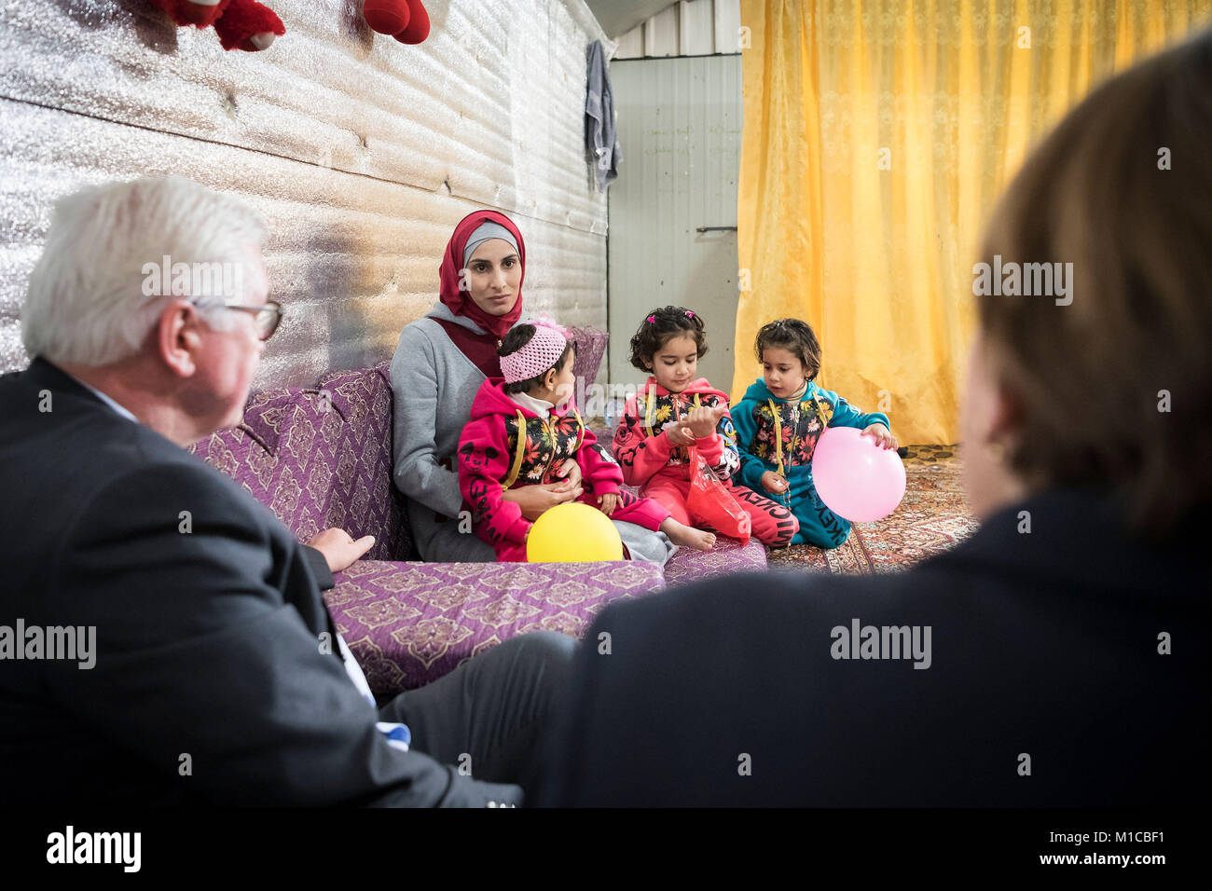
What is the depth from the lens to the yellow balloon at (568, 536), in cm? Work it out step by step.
Opposite edges: (526, 542), (622, 540)
Real size across the view ≈ 22.1 cm
Size in the image = √((622 - 526)² + (542 - 540)²) = 96 px
Focal length ≈ 860 px
Distance from the camera = focal length · real size / size in the image = 860 · 22.1 / 96 = 198.0 cm
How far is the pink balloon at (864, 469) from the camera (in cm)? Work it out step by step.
Opposite edges: (858, 429), (858, 522)
Real size across the view ≈ 29.6 cm
Size in the image = 522 - 429 = 93 px
Distance from the camera = focal length · real size / size in the image = 860 · 29.6 / 93 = 273.7 cm
